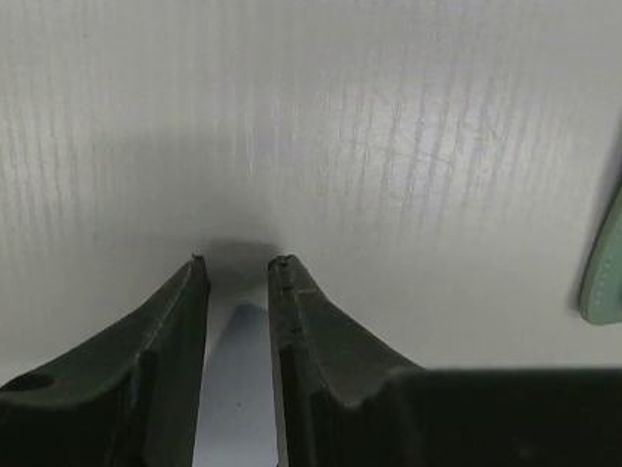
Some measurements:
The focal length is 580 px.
is the point at x=356, y=339 behind the point at x=252, y=445 depth-wise
(yes/no)
Answer: No
How far into the scene is the point at x=228, y=278, counting from the camera? (in mm)
Answer: 153 millimetres
What is the true 3D distance from the point at x=14, y=116 to the point at x=398, y=341? (in mm)
Answer: 117 millimetres
Find the distance between the point at x=228, y=278 and the point at x=252, y=445. (in mm)
Answer: 57 millimetres
